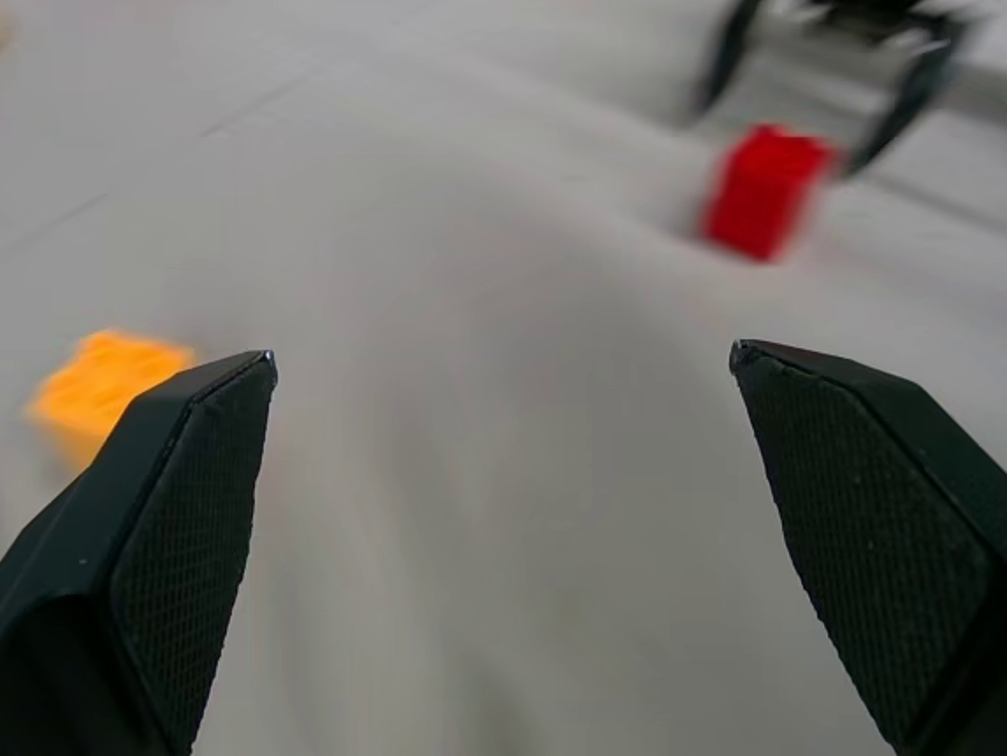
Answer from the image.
Q: If the arm swaps the places of the yellow-orange cube at (79, 403) and the red cube at (774, 167), which way does the red cube at (774, 167) travel in the image, right or left?
A: Left
Q: Which way should the wrist shift in the image, right or left, to go from hovering above the yellow-orange cube at (79, 403) to hovering above the red cube at (774, 167)?
A: Right
Q: Which is nearer to bumping into the top border of the picture: the yellow-orange cube at (79, 403) or the red cube at (774, 167)?
A: The red cube
